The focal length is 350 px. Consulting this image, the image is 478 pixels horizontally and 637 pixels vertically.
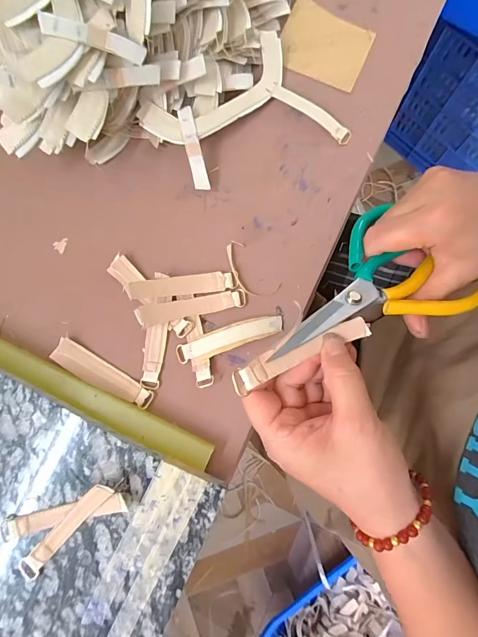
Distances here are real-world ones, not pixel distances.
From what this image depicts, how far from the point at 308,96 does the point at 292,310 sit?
0.217 meters

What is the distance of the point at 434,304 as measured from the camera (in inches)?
9.51

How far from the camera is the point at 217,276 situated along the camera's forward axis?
321 millimetres

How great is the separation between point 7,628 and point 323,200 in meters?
0.425

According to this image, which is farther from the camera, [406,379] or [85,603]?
[406,379]

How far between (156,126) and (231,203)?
95 millimetres

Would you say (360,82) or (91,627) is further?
(360,82)

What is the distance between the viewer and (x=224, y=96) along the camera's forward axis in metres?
0.336

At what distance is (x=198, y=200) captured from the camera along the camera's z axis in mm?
340

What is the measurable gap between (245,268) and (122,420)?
0.560 ft

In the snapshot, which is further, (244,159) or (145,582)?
(244,159)

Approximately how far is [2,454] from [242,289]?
234mm

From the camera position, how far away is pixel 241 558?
932 mm

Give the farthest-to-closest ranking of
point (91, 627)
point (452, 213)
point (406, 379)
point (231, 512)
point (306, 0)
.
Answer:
point (231, 512) → point (306, 0) → point (406, 379) → point (91, 627) → point (452, 213)

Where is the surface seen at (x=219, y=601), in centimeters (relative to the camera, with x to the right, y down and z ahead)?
(-4.9, 72.7, 90.1)

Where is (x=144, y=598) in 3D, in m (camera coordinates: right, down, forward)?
(-0.069, 0.204, 0.256)

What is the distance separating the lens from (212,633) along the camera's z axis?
0.894 m

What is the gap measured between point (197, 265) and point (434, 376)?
0.231 m

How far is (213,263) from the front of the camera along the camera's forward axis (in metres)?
0.327

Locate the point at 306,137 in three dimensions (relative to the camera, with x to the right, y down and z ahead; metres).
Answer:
(0.066, -0.178, 0.344)

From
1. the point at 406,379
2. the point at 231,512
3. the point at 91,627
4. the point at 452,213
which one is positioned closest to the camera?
the point at 452,213

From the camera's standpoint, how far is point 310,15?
1.204 feet

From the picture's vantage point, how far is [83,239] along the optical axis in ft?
1.116
